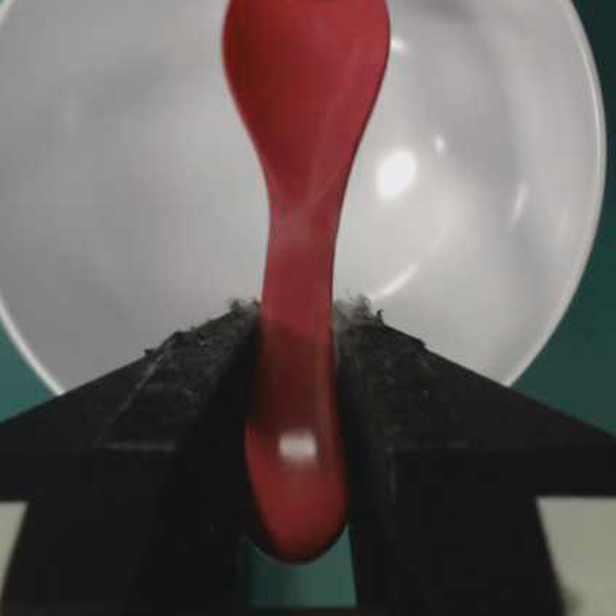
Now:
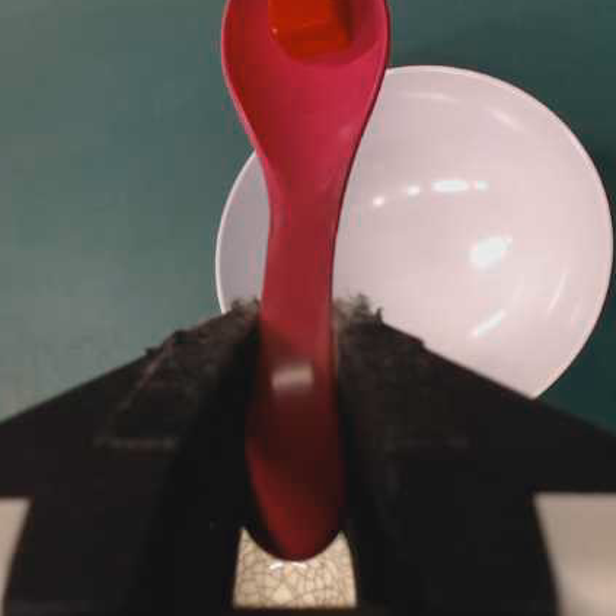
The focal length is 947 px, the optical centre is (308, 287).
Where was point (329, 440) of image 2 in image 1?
moved
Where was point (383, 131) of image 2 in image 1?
out of view
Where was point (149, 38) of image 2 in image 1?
out of view
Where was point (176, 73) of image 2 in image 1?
out of view
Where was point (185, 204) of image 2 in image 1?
out of view
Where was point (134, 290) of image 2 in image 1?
out of view
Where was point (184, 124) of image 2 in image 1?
out of view
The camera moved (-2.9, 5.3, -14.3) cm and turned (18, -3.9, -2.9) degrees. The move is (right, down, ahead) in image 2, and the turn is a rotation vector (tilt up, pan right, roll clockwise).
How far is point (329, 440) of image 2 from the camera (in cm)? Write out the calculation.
Match in image 1: it moved, so can't triangulate
Depth ~ 14.2 cm
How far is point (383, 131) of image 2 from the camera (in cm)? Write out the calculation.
Match in image 1: out of view, so can't triangulate
Depth ~ 41.1 cm
